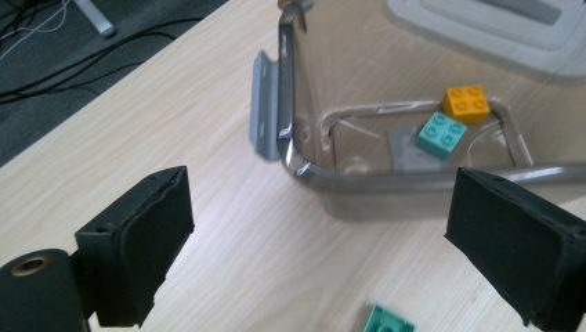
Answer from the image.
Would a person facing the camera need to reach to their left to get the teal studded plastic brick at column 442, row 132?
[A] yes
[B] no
[A] yes
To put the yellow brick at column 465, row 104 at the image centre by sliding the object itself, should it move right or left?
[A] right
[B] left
[B] left
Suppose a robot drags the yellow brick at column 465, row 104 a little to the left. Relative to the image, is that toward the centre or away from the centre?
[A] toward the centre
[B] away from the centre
[A] toward the centre
